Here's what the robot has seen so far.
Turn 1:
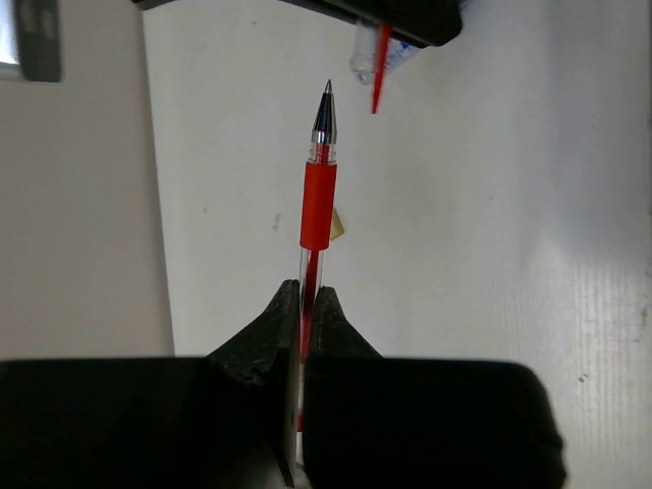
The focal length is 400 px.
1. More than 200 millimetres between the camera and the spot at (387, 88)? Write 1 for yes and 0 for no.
1
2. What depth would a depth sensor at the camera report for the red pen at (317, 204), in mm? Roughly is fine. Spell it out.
One hundred thirty-two millimetres.
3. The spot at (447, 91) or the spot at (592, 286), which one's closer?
The spot at (592, 286).
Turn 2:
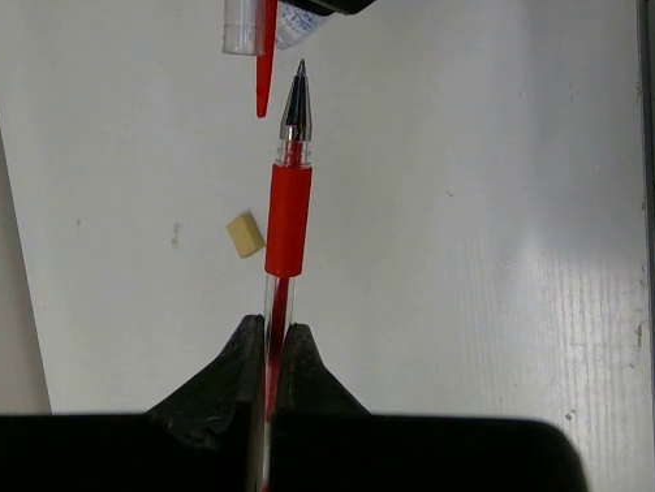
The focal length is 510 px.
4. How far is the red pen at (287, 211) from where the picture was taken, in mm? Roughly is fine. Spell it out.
One hundred thirty-three millimetres.
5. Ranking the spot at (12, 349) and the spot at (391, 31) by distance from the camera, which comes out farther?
The spot at (12, 349).
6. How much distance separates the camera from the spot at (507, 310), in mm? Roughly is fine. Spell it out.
Three hundred thirty-nine millimetres.
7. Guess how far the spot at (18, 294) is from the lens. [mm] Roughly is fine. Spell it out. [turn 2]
Six hundred seventy millimetres.
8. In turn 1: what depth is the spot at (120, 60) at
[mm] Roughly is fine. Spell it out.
Six hundred eighty-five millimetres.
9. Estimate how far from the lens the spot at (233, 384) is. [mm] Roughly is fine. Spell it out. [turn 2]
Ninety-one millimetres.
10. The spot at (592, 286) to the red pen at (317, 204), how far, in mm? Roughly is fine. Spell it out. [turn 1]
Two hundred seventy millimetres.
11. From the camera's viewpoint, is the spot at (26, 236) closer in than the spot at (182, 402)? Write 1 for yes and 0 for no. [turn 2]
0
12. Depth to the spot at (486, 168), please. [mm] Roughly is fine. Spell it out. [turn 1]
Three hundred forty-four millimetres.
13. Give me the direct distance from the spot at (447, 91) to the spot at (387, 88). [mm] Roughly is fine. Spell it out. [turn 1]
Sixty-five millimetres.
